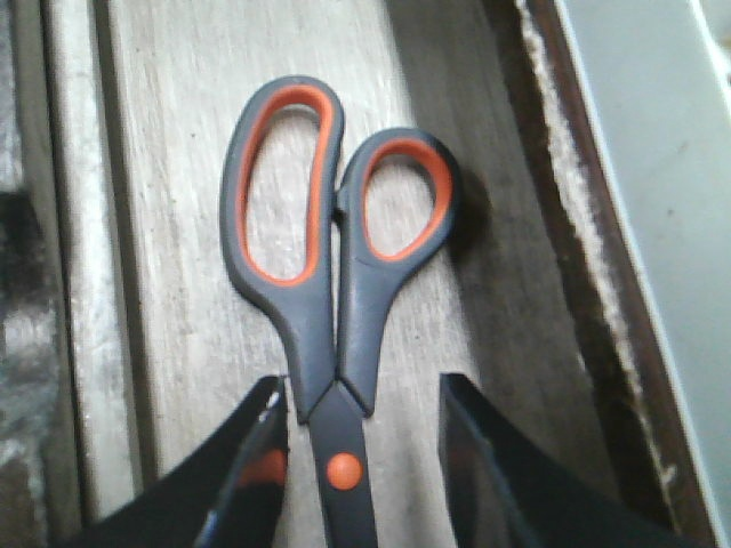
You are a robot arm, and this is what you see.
(1) What's the additional depth of the scissors at 335,332 compared with the spot at pixel 125,521? Use inches. Answer in a sentence.
Solution: How much farther the scissors at 335,332 is than the spot at pixel 125,521 from the camera: 3.7in.
(2) From where the camera is, is the drawer at 171,230 the more distant one compared to the spot at pixel 27,121?
Solution: yes
(3) How far is the spot at pixel 424,317 from me, looking through this camera? Use inches. Answer in a sentence.
Solution: The z-distance from the camera to the spot at pixel 424,317 is 6.8in.
(4) Distance of the spot at pixel 497,18 from the lens? Use inches. Answer in a sentence.
Solution: The z-distance from the camera to the spot at pixel 497,18 is 5.6in.
(5) Where along the depth axis is the spot at pixel 673,201, counting from the camera? Use inches. Answer in a sentence.
Solution: Seen from the camera, the spot at pixel 673,201 lies at a depth of 4.2in.
(6) Are the camera and the spot at pixel 484,474 separated by more than 2in?
Solution: yes
